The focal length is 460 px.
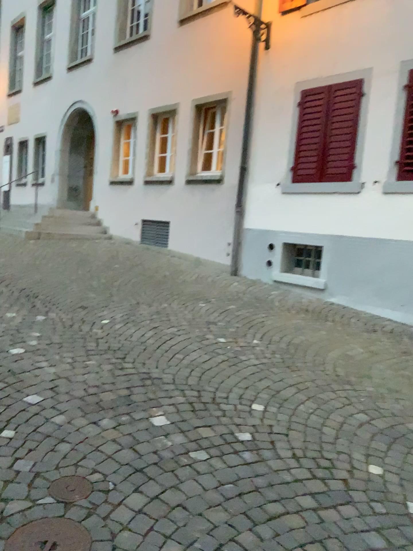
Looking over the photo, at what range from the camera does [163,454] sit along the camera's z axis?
7.60 ft

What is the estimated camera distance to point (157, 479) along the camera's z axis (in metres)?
2.11

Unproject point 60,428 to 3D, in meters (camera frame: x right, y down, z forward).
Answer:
(-0.77, 0.84, 2.43)

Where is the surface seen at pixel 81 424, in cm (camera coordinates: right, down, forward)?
(-68, 84, 250)

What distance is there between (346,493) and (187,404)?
1.09m

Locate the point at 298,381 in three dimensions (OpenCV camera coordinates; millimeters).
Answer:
(724, 865, 3543)

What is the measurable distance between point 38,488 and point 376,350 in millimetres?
3437

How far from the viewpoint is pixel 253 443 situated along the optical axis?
254cm

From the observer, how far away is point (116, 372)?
327 cm

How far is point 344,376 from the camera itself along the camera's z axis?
3723 millimetres

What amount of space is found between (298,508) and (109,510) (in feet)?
2.74

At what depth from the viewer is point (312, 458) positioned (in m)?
2.47

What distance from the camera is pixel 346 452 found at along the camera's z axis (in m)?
2.59

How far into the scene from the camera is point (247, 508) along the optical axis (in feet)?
6.58

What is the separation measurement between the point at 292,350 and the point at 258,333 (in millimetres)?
508

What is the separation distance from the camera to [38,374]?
303 cm

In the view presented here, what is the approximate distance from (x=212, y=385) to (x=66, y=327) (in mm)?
1568
